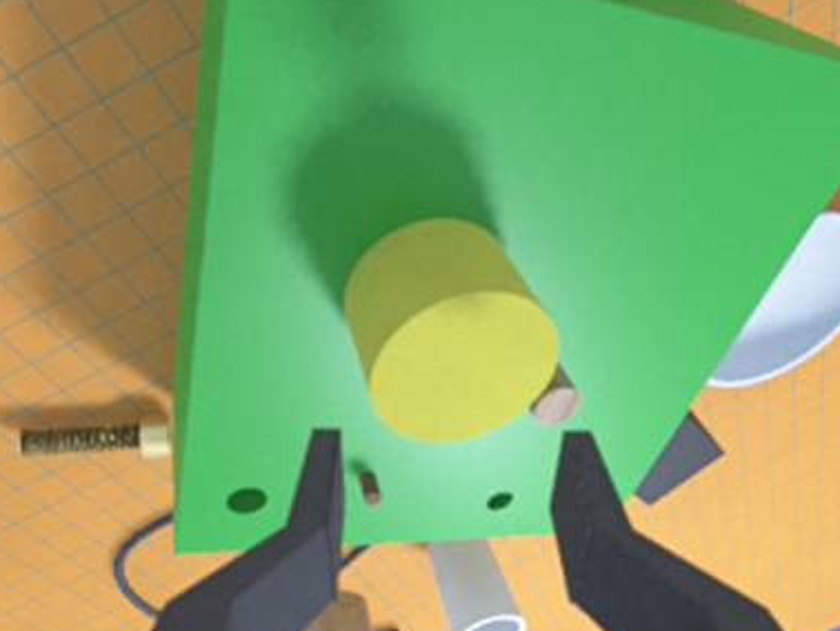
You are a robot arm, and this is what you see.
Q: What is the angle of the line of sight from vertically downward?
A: 40°
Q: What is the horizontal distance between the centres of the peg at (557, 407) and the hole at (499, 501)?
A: 6.7 cm
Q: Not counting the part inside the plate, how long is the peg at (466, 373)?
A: 3.3 cm
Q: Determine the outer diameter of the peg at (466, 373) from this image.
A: 4.8 cm
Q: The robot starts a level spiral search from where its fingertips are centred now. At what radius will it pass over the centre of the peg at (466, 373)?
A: 1.2 cm
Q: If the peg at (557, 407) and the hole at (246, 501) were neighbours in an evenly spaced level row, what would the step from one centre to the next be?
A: 10.2 cm
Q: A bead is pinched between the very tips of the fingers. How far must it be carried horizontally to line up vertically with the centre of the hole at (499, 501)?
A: 10.7 cm
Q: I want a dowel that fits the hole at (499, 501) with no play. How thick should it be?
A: 1.1 cm
